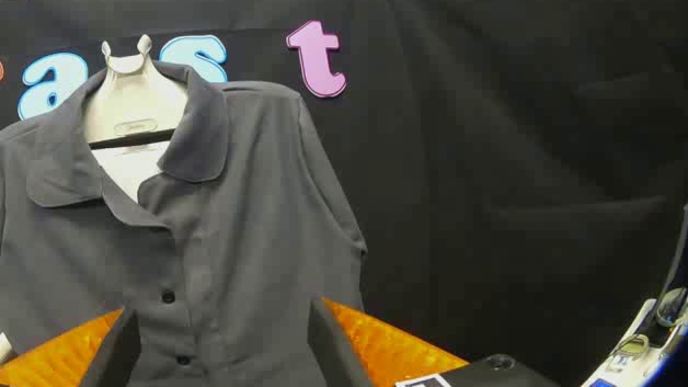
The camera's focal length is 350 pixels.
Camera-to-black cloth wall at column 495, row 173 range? 1.206 m from the camera.
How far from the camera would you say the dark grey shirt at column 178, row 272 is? The depth is 0.368 m.
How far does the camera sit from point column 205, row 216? Looks like 0.390 m.
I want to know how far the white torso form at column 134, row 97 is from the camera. About 0.372 m.
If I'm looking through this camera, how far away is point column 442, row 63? Estimated at 1.241 m.
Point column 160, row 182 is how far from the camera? Maybe 0.364 m.
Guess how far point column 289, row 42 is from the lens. It's 1.097 m away.
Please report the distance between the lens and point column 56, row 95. The camera is 0.750 m from point column 56, row 95.
